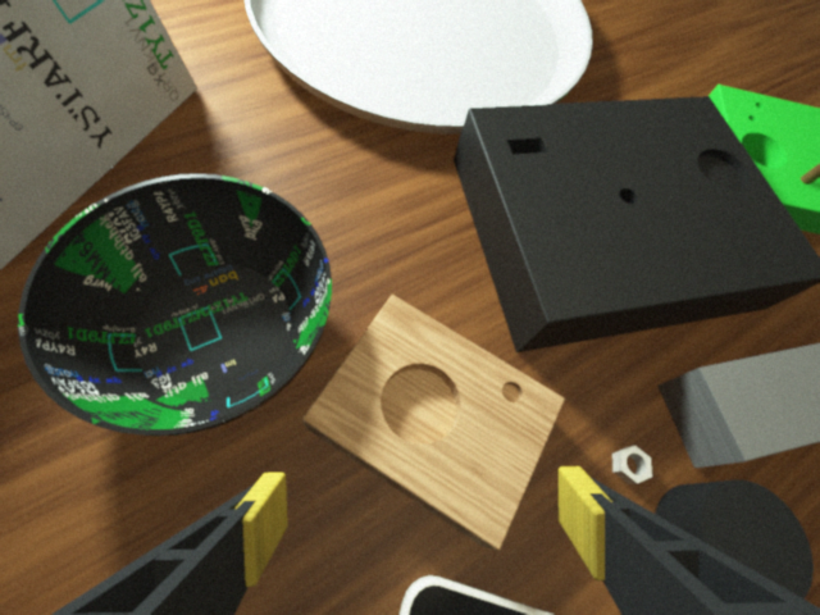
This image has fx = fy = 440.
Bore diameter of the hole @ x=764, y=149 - 3 centimeters
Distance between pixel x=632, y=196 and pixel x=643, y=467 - 12 centimeters
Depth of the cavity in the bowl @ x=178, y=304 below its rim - 4 centimeters
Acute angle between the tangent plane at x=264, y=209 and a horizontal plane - 74°
